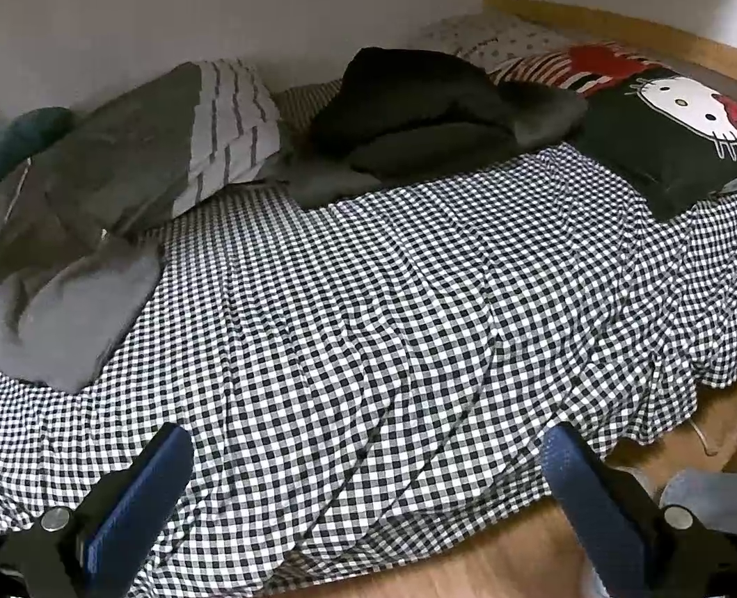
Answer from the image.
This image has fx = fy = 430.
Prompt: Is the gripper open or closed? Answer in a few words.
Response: It is open.

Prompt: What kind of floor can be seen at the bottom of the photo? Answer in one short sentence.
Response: The floor is light brown and looks like wood.

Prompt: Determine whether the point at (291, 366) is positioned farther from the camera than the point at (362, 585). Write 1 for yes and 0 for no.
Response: 0

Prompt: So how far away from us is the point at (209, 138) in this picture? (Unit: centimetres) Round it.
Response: 76

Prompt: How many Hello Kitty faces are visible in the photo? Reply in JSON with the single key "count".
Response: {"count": 1}

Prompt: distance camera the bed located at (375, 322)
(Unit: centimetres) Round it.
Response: 49

